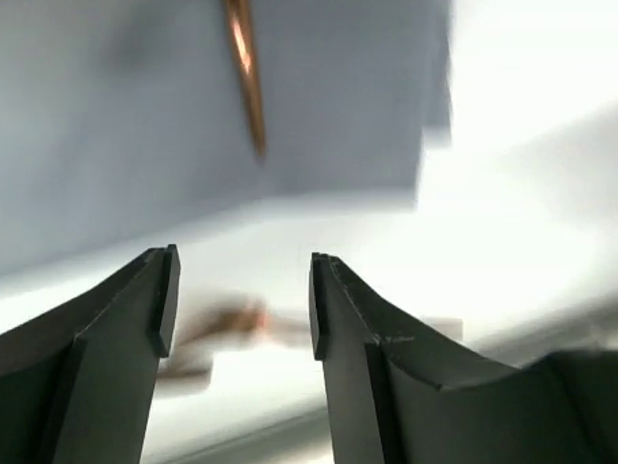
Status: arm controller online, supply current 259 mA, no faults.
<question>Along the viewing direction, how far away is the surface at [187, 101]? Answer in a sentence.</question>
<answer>The depth is 188 millimetres.</answer>
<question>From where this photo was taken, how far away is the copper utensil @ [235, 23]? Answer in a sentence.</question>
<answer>The depth is 178 millimetres.</answer>
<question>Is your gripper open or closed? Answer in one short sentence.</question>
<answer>My gripper is open.</answer>
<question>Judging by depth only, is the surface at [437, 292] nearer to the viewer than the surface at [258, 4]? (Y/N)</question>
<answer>N.</answer>
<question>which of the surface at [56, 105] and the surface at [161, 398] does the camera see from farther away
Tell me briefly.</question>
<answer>Probably the surface at [161, 398].</answer>
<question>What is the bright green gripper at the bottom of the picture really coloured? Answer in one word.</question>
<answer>Black</answer>
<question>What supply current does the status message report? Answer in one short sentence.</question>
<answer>The reported supply current is 259 mA.</answer>
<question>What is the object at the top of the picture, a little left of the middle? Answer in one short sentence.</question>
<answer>It is a thin, shiny, copper-coloured rod that narrows to a tip.</answer>
